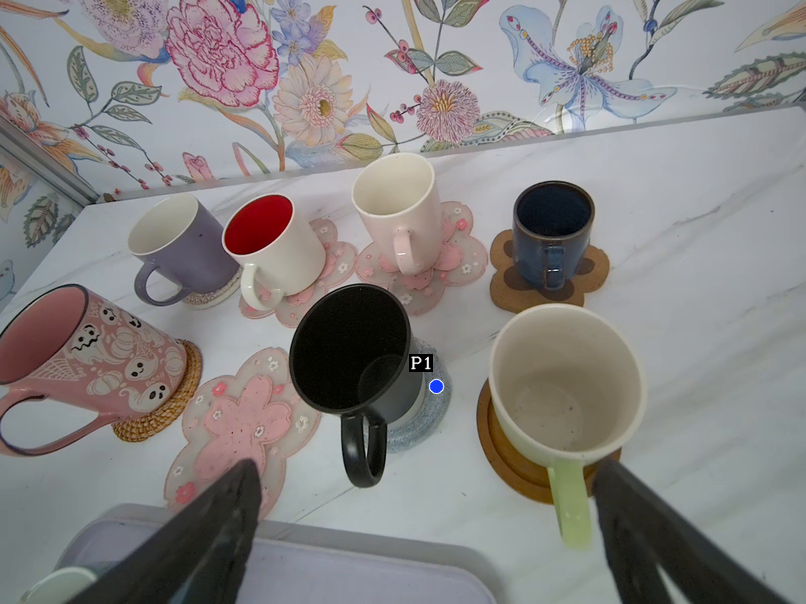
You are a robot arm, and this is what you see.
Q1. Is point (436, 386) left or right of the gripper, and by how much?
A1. Right by 1.5 centimetres

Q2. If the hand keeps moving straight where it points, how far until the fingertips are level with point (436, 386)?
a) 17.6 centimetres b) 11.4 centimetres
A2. a

